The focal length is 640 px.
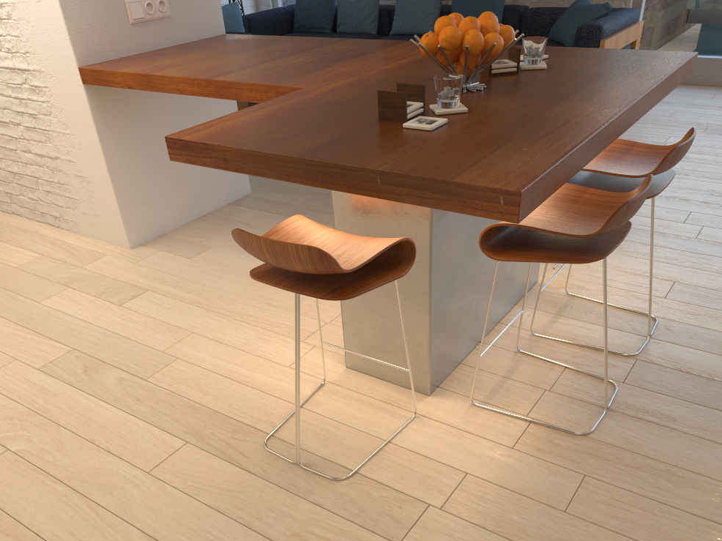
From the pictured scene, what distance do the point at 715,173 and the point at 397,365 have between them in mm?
2944

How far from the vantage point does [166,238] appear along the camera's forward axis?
12.3 ft

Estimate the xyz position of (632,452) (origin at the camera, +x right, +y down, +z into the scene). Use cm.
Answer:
(86, 57, 196)

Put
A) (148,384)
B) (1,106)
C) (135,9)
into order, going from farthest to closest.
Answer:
(1,106), (135,9), (148,384)

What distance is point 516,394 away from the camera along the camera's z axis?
2.26 metres

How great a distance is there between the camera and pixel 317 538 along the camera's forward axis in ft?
5.58

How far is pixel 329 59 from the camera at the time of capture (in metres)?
3.00

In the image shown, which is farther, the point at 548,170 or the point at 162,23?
the point at 162,23

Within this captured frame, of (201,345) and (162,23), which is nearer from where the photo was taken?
(201,345)

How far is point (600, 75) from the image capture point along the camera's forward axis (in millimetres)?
2380

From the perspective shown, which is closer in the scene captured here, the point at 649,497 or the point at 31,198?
the point at 649,497

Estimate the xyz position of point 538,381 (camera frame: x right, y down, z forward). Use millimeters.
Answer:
(654, 403, 2319)

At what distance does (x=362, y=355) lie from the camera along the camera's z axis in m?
2.19

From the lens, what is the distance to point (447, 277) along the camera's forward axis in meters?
2.17

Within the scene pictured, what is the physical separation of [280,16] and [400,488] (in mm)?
6759

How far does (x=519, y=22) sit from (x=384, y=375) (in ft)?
16.8

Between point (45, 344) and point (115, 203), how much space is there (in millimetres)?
1021

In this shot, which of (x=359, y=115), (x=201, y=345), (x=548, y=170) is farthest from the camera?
(x=201, y=345)

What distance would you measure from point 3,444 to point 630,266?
2.77 meters

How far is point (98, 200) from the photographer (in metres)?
3.61

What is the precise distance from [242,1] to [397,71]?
653cm

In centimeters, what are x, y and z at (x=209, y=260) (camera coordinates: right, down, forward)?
(-80, -5, 345)

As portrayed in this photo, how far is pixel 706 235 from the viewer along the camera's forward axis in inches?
132
